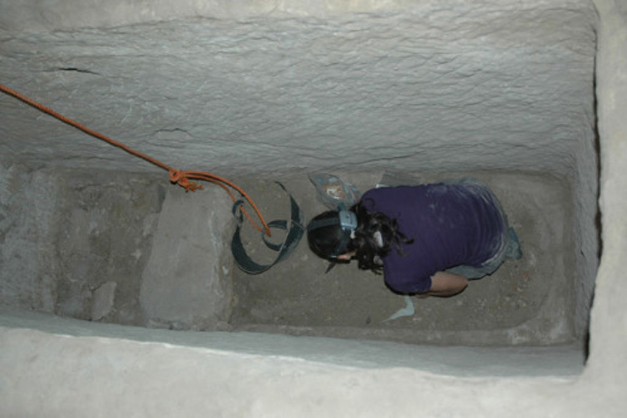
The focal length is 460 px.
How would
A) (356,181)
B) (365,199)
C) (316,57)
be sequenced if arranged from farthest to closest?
(356,181) > (365,199) > (316,57)

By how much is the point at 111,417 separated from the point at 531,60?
1.77m

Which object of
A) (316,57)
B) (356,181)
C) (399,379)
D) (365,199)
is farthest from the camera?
(356,181)

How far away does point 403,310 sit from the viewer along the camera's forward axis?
2.50 meters

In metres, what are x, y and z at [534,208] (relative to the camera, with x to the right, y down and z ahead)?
(1.17, 0.00, 2.46)

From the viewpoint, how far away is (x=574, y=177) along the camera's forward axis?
2.15 metres

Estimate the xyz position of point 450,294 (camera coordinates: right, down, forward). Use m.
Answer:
(0.69, 0.43, 2.35)

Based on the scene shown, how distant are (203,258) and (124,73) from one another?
3.99 ft

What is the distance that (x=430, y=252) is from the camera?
191 centimetres

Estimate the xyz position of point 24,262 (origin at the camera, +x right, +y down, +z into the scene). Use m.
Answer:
(-1.64, 0.30, 2.63)

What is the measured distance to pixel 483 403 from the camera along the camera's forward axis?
4.11 feet

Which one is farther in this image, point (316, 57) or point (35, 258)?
point (35, 258)

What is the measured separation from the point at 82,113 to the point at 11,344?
989 mm

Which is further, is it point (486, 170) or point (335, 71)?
point (486, 170)

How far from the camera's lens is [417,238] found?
190cm

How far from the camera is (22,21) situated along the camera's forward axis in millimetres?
1571

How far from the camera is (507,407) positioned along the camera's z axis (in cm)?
124

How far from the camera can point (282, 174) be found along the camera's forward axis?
104 inches

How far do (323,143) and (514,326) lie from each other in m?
1.35

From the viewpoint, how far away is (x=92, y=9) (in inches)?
59.9

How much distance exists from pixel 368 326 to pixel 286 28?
1.67 metres

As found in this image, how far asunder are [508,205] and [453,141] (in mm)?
623
